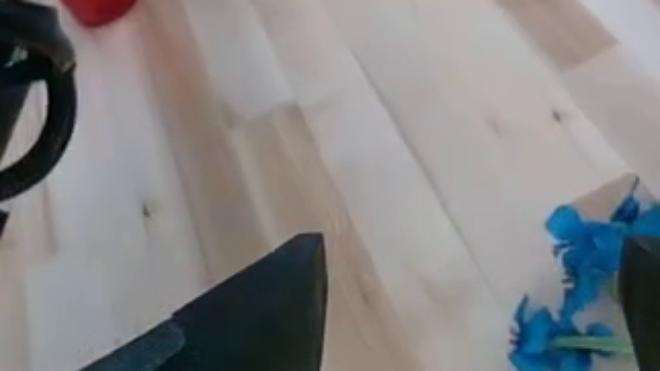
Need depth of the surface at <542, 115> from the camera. Somewhere near 13.5 inches.
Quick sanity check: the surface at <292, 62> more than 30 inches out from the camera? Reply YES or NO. NO
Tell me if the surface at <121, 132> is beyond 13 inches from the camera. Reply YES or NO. YES
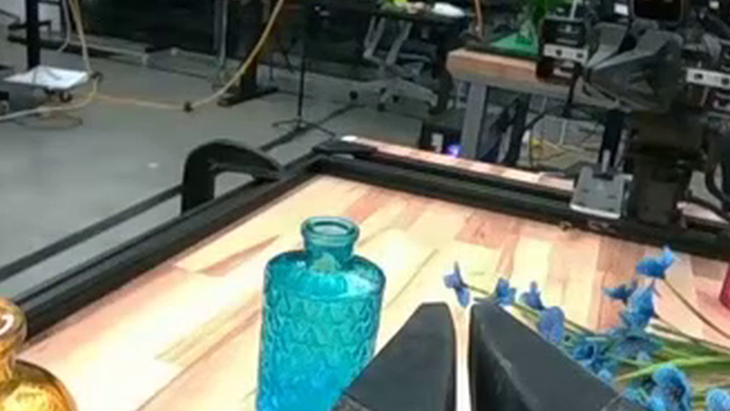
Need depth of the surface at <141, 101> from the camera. Somewhere near 174.4 inches.
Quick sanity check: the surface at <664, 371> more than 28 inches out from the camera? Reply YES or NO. NO
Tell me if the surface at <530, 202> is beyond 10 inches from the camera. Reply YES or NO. YES
